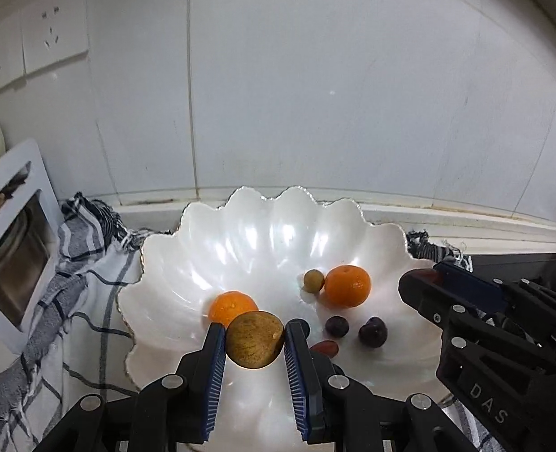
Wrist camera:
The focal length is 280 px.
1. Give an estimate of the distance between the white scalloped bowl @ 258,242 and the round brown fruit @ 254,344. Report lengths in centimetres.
20.1cm.
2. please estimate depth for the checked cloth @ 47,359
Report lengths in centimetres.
17.1cm.
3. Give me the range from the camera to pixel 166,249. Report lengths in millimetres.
236mm.
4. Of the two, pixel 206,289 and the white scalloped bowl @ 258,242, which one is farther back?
The white scalloped bowl @ 258,242.
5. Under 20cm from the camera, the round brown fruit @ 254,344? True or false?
True.
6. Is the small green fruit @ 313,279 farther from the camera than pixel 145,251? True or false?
True.
